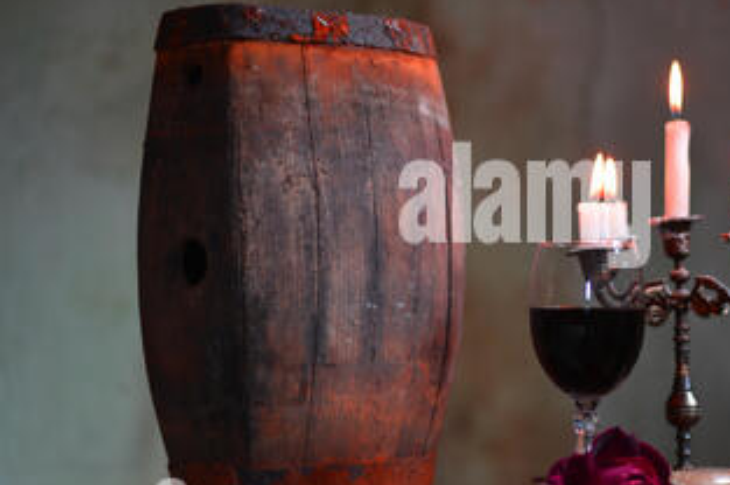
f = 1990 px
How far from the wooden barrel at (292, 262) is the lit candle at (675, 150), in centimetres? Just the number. 27.9
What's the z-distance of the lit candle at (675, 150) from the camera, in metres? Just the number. 1.372
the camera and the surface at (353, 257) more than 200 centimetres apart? no
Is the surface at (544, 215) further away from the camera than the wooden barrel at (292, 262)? yes
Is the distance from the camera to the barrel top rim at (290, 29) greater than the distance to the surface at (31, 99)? no
